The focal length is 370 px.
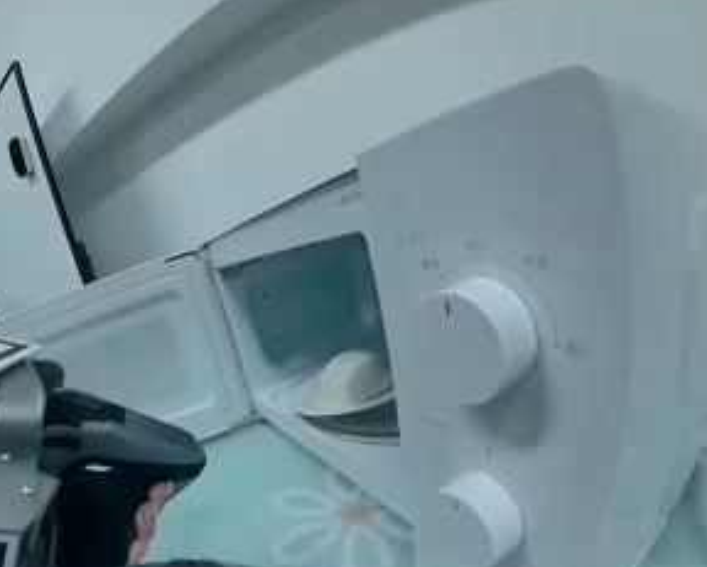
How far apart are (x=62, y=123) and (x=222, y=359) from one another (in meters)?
1.017

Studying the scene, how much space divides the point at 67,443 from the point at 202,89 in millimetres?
986

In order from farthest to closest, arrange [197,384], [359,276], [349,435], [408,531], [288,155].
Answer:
[288,155]
[359,276]
[197,384]
[349,435]
[408,531]

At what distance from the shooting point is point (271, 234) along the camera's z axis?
1.013 feet

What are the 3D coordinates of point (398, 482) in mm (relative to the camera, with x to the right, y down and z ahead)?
(43, 144, 267)

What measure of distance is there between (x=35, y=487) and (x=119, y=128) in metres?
1.195

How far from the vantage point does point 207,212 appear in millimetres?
976

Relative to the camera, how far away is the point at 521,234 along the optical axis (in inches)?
4.53

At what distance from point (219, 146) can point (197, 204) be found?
0.175 metres

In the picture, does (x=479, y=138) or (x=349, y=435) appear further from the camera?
(x=349, y=435)

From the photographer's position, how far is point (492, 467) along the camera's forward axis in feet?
0.457

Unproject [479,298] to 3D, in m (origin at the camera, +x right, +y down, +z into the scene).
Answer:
(0.037, 0.004, 0.117)

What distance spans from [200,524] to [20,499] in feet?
0.811

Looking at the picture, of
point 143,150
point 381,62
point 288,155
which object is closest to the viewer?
point 381,62

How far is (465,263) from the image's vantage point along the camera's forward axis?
0.134m

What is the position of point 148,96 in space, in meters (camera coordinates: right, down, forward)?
(-0.507, -0.548, 0.904)

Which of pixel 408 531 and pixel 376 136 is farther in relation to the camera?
pixel 376 136

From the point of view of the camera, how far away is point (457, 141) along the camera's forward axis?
12.2cm

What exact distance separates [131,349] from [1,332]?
17.2cm

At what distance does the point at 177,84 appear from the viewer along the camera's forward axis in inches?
35.60

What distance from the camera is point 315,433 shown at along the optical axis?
0.352 metres

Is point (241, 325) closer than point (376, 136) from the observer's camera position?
Yes

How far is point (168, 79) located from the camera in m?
0.871
